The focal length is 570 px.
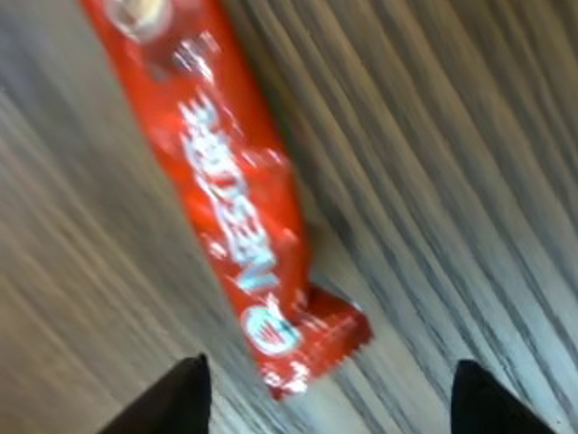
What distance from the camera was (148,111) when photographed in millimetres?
130

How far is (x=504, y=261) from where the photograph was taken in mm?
146

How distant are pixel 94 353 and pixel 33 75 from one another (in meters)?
0.08

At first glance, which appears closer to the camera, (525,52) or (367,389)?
(525,52)

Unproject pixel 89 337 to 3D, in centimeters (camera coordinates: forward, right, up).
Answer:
(16.0, -5.4, -3.3)

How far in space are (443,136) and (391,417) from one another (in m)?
0.08

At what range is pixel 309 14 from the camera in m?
0.13

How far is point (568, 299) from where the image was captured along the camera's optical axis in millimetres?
149

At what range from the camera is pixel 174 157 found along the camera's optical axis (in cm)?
13.2

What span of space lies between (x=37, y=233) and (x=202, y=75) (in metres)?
0.06

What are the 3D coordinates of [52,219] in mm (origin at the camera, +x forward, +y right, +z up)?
(149, -60, 0)

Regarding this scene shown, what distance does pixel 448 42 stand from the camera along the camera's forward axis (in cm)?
12.8

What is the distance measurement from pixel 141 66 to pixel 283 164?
3.8cm

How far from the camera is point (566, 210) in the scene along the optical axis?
14.1cm

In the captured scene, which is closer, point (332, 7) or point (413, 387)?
point (332, 7)

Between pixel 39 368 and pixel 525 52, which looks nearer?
pixel 525 52

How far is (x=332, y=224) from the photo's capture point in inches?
5.72

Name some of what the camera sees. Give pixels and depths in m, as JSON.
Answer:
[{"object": "red bar", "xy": [214, 165], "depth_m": 0.130}]
